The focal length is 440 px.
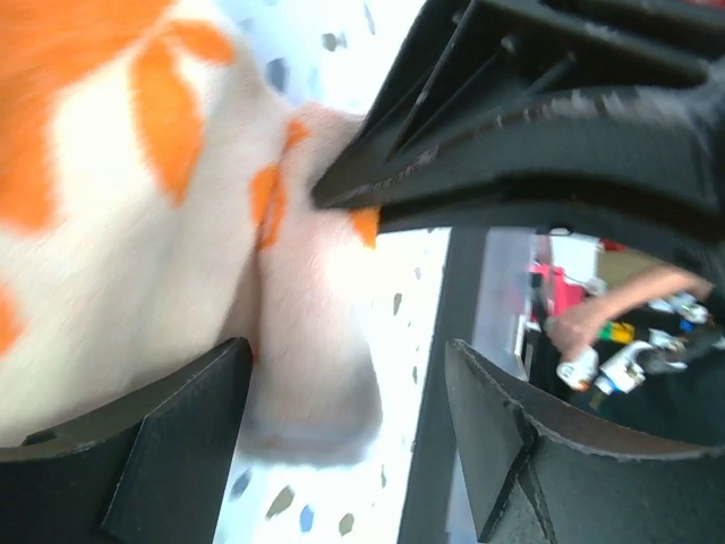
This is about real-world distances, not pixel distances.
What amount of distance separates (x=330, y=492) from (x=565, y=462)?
0.182 meters

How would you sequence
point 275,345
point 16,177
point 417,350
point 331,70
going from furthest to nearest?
point 417,350
point 331,70
point 275,345
point 16,177

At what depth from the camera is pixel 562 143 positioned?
0.085 m

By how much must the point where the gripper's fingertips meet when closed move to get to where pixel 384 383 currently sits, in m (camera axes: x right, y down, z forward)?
(0.017, 0.042, 0.124)

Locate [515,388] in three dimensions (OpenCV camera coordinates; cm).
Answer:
(3.3, 2.6, 10.0)

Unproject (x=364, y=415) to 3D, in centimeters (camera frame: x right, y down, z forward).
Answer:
(-0.2, 4.1, 13.1)

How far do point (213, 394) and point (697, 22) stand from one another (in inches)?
4.82

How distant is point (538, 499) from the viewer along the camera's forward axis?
72mm

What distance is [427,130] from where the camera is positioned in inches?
4.99

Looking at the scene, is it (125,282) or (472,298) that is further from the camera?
(472,298)

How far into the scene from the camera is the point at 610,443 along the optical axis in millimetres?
66

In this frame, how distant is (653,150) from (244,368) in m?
0.123

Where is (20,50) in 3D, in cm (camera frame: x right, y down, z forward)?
(-6.8, -4.4, 8.5)

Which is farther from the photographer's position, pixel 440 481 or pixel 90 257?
pixel 440 481

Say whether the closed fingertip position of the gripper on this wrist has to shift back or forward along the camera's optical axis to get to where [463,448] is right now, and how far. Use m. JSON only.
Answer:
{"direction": "back", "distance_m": 0.025}

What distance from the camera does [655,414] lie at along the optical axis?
2.910 feet

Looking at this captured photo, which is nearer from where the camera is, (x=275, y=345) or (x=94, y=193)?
(x=94, y=193)

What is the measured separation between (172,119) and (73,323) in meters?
0.053

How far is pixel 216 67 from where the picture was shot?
119mm

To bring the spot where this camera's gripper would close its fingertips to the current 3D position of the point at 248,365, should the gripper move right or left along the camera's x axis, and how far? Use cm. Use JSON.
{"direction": "left", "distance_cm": 3.3}

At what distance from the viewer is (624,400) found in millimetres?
933

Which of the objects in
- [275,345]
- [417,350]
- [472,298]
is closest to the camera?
[275,345]

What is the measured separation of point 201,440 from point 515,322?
665 millimetres

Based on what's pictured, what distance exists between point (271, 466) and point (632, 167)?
0.524ft

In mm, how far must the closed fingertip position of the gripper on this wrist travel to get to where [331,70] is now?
127

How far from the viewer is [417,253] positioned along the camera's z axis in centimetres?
31.0

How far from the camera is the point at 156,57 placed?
104mm
